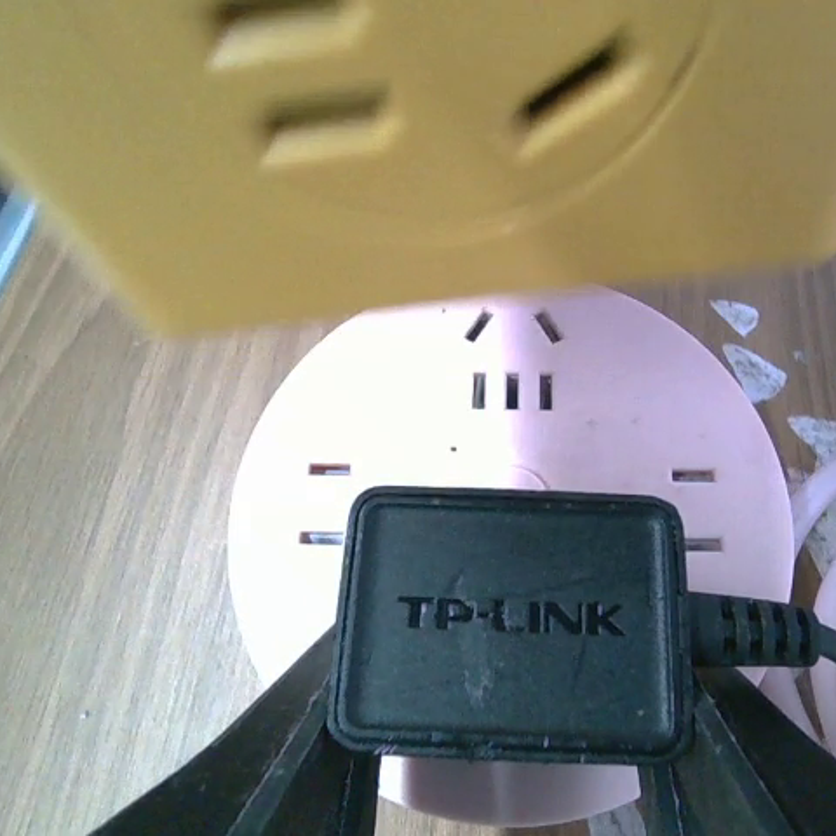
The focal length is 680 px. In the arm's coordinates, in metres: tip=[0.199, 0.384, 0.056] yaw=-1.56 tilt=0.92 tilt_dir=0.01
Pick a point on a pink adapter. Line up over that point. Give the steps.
Pink adapter: pixel (573, 391)
Spot straight below the gripper: (507, 655)
Gap right in the picture: about 0.012 m
Gap up in the picture: about 0.047 m
Picture right, in the arm's axes = (cos(yaw), sin(yaw)) = (cos(-1.56), sin(-1.56)) = (0.011, -1.000)
Picture up, in the arm's axes = (-sin(yaw), cos(yaw)) = (1.000, 0.011)
Move = gap right * picture right + gap up * picture up = 0.012 * (0.011, -1.000) + 0.047 * (1.000, 0.011) = (0.047, -0.011) m
Target = tip + move = (0.199, 0.384) + (0.047, -0.011) = (0.246, 0.373) m
Distance to move = sqrt(0.047^2 + (-0.011)^2) = 0.048 m
Lined up before moving (within 0.02 m)? 0.048 >= 0.02, so no
